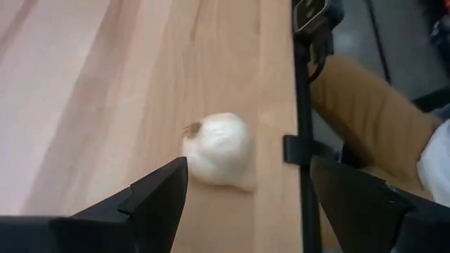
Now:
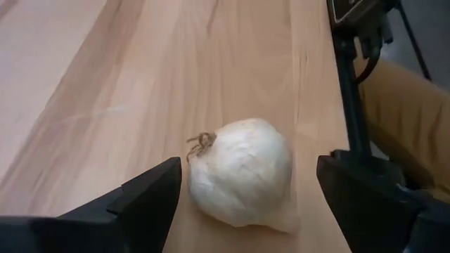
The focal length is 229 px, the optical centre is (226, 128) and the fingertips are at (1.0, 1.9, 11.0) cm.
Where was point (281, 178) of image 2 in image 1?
[244, 153]
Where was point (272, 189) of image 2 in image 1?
[238, 160]
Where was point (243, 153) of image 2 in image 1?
[220, 136]
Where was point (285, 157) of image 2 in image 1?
[247, 139]
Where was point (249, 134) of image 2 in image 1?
[223, 124]
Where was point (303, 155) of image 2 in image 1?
[263, 137]
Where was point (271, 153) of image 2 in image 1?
[237, 137]
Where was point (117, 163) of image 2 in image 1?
[128, 143]
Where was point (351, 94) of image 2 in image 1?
[304, 91]
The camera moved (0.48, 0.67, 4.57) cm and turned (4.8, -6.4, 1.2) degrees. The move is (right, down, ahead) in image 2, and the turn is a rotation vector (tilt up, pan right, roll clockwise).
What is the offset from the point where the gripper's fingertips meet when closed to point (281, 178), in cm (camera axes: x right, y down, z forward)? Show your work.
Match in image 1: (244, 153)
Lens distortion: small
With the camera's turn undone = (244, 153) rotated by (-4.8, 6.4, -1.2) degrees = (271, 173)
Parallax in x = 271 - 281 = -10 px
Pixels from centre = 271 - 226 = 45 px
Depth = (focal length * move right - pixels from centre * move ahead) / parallax = (229 * 0.48 - 45 * 4.57) / (-10) = (109.92 - 205.65) / (-10) = -95.73 / (-10) = 9.6 cm
Right of the camera = (x - centre x) * depth / focal length = (281 - 226) * 9.6 / 229 = 2.3 cm
Down from the camera = (y - centre y) * depth / focal length = (178 - 128) * 9.6 / 229 = 2.1 cm
Offset = (right, down, depth) - fingertips = (2.3, 2.1, 9.6) - (1.0, 1.9, 11.0) = (1.3, 0.2, -1.4) cm
If I closed now, would that point be between the fingertips? yes
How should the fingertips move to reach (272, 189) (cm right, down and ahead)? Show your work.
Match in image 1: (238, 160)
Lens distortion: small
With the camera's turn undone = (238, 160) rotated by (-4.8, 6.4, -1.2) degrees = (265, 180)
Parallax in y = 180 - 189 = -9 px, too small to triangulate
Estimated depth: about 9.0 cm
Right of the camera = (x - centre x) * depth / focal length = (272 - 226) * 9.0 / 229 = 1.8 cm
Down from the camera = (y - centre y) * depth / focal length = (189 - 128) * 9.0 / 229 = 2.4 cm
Offset = (right, down, depth) - fingertips = (1.8, 2.4, 9.0) - (1.0, 1.9, 11.0) = (0.8, 0.5, -2.0) cm
If I closed now, would that point be between the fingertips? yes
